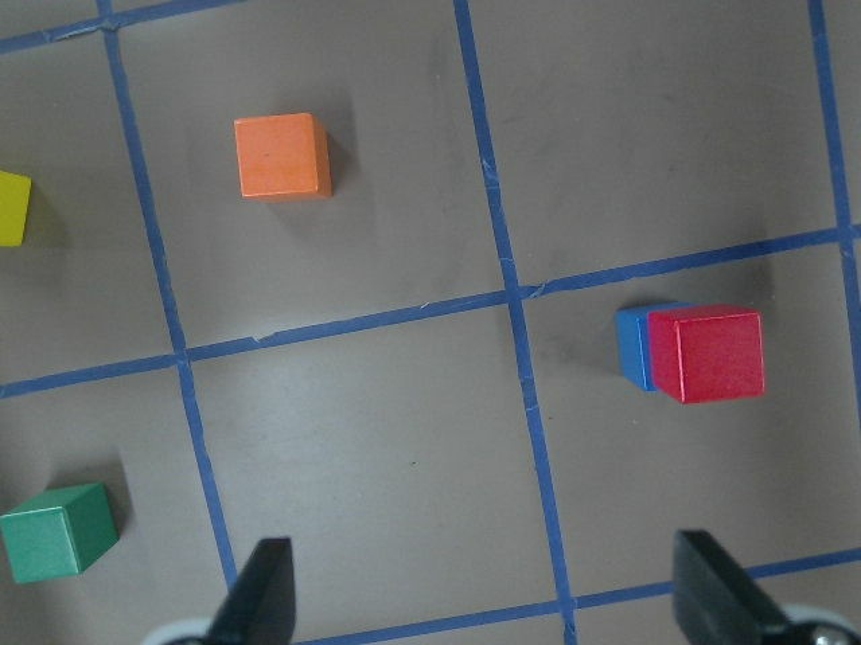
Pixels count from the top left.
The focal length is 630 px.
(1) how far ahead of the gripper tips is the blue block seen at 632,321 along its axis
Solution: 10 in
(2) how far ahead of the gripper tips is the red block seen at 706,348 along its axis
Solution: 7 in
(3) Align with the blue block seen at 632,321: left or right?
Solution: right
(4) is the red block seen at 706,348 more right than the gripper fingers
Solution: yes
